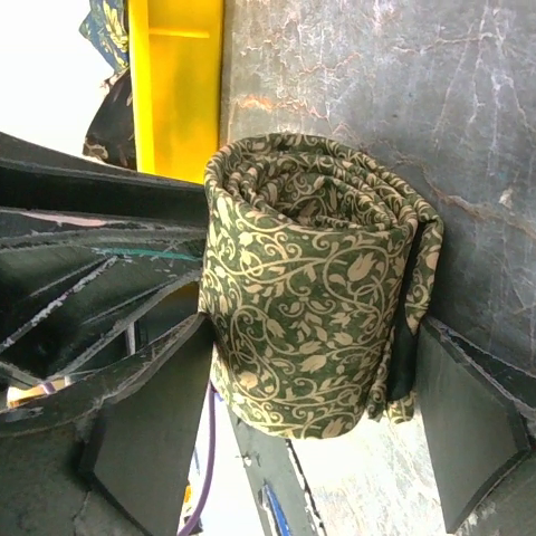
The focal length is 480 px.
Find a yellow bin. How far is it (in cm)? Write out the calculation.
Location: (174, 36)
Opposite edges: (133, 91), (219, 91)
Span in pixels = 219 - 133 = 86 px
True span: about 6.2 cm
Distance from the camera = focal length * true span / span in pixels = 480 * 6.2 / 86 = 34.6 cm
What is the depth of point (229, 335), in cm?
13.4
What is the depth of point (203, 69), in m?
0.342
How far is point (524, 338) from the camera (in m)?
0.115
